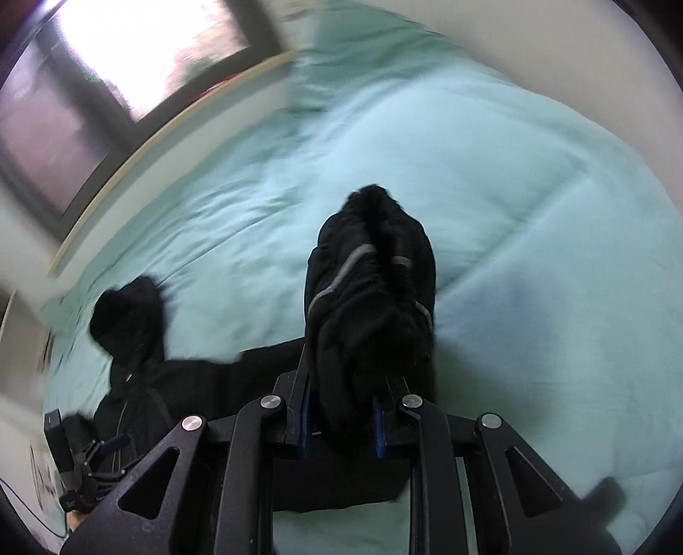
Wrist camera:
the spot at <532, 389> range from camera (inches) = 6.4
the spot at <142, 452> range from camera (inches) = 11.0
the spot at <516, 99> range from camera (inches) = 8.0
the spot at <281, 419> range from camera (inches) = 2.7
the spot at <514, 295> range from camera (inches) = 7.5
